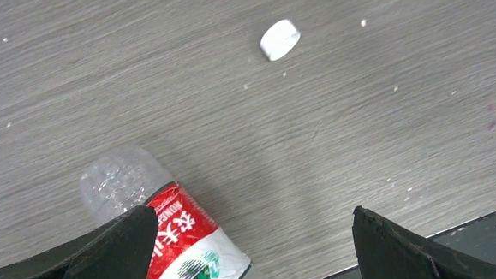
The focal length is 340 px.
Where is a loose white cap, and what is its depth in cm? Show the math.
Location: (280, 39)
Opposite edges: (264, 54), (294, 24)
Apparent size = sqrt((294 - 264)**2 + (54 - 24)**2) = 42 px
Real size ~ 3.3 cm
Depth = focal length * real size / apparent size = 340 * 3.3 / 42 = 26.7 cm
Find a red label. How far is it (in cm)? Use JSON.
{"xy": [183, 226], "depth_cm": 22.8}
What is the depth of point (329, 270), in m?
0.28
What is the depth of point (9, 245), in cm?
28.1
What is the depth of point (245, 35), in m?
0.28
